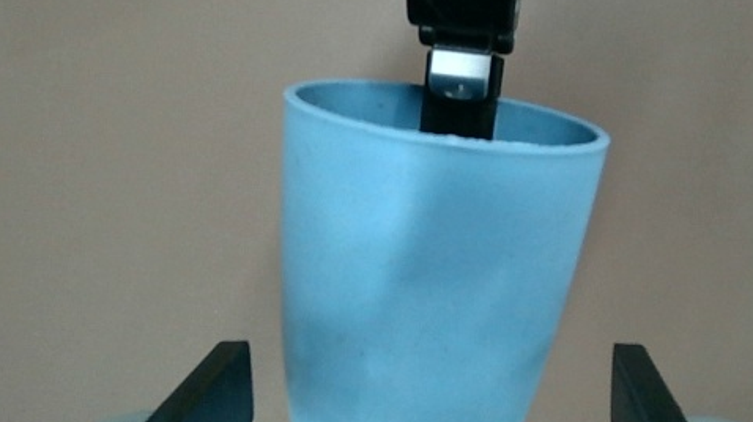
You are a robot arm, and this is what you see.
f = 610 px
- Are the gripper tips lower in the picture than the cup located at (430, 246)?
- yes
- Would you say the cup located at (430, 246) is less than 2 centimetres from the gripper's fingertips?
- no
